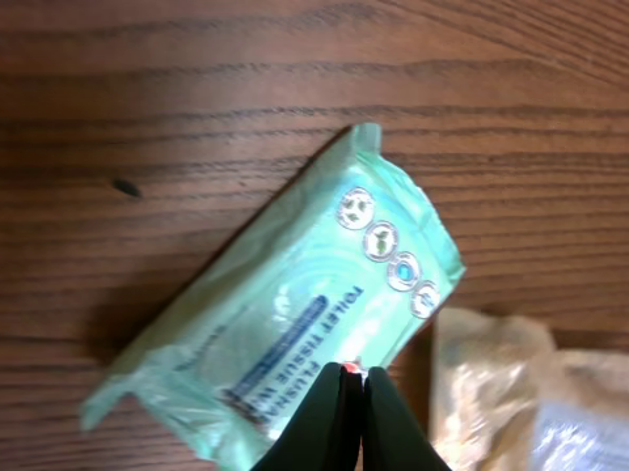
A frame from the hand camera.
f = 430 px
Determine the distance from the point at (147, 387) to the point at (396, 296). I need it in millimeters. A rough figure will do. Don't use digits. -> Eighty-four millimetres
Measure how far the point at (319, 271) and the point at (545, 314) are from each other. I need it in millimeters. A rough figure will do. Don't use digits. -> One hundred forty-one millimetres
Taking depth into account, what's the distance between the point at (547, 389) and the point at (113, 357)? I need it in millimeters. A rough figure will do. Don't use digits. -> Two hundred millimetres
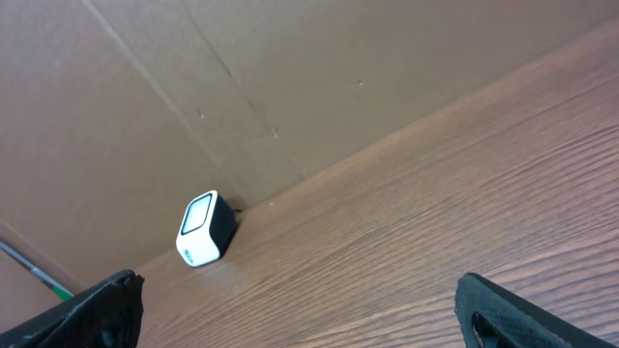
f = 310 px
Determine the distance from the point at (290, 196) to the point at (394, 262). I need it in millimeters. A rough figure will do. Don't use digits. -> Three hundred twenty-three millimetres
Measure how far the point at (233, 64) and the point at (65, 29) are from each other. I need it in millimeters. A rough figure will do. Don't use digits. -> Three hundred fourteen millimetres
Taking depth into account, what's the distance between the point at (524, 212) and the point at (32, 217)? I need it in millimeters. A rough figure will do. Don't use digits. -> One thousand fifty millimetres
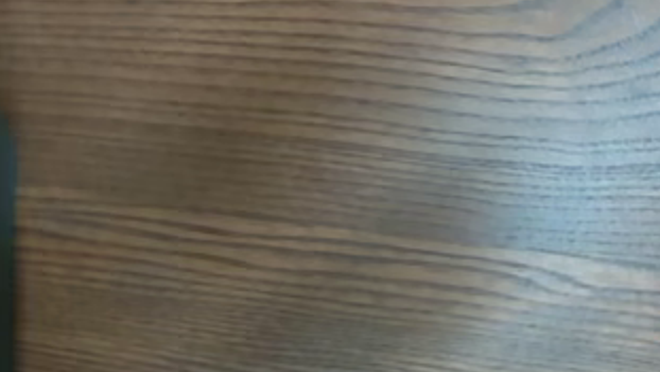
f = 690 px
Determine the distance from the point at (300, 328) to the point at (187, 83). I need it in millimeters. A rough figure will do. Don't use digits. -> One hundred twenty-seven millimetres
Measure how far the point at (285, 294) and the point at (223, 239) are from each other. I need it in millimeters. A rough figure will do. Don't use digits. -> Thirty-nine millimetres
Taking depth into account, what's the distance between the point at (550, 128) and the point at (351, 198)? I need it in millimeters. A rough figure will do. Don't use digits. -> Ninety-seven millimetres
